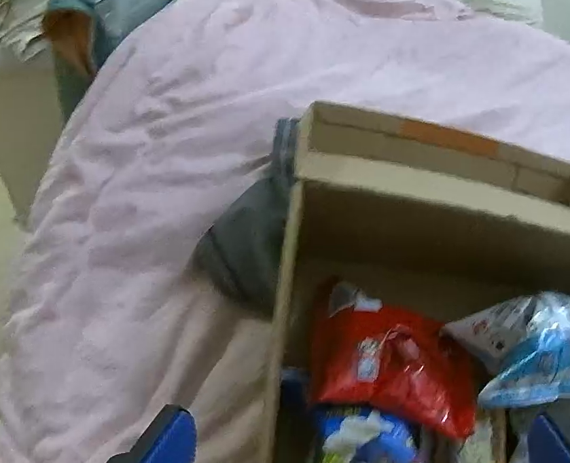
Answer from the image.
snack-filled cardboard box in view = yes
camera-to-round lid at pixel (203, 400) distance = not in view
